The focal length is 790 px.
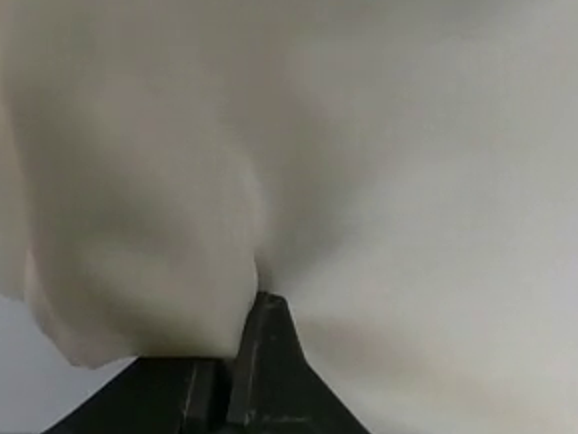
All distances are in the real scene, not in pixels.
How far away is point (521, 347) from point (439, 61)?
0.308ft

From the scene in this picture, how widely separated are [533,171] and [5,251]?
0.112 m

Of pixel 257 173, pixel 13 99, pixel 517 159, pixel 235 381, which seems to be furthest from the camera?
pixel 517 159

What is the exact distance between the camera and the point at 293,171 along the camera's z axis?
0.153m

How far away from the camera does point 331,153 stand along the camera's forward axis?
0.505 ft

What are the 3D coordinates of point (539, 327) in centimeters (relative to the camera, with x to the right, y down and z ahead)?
(6.6, 2.9, 20.9)

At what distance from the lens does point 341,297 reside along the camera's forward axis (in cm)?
17.6

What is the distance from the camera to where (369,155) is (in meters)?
0.158

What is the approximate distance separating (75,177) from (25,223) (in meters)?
0.013

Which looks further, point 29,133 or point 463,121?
point 463,121

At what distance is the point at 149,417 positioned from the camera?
0.281ft

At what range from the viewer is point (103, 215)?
13.4 centimetres

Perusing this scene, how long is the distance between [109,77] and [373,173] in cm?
5.8

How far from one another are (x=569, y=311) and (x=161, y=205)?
0.123 m

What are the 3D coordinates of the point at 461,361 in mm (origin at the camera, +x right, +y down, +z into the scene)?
(45, 38, 206)

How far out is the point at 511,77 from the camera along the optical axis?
0.160 meters

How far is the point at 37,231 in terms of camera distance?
13.5cm

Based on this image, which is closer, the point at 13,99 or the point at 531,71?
the point at 13,99

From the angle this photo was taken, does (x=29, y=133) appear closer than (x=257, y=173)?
Yes

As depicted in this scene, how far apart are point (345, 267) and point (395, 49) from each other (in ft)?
0.162

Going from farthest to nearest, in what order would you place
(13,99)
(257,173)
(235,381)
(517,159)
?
(517,159) → (257,173) → (13,99) → (235,381)

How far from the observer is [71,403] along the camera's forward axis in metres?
0.168

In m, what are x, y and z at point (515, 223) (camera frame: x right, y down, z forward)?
(0.052, 0.001, 0.183)
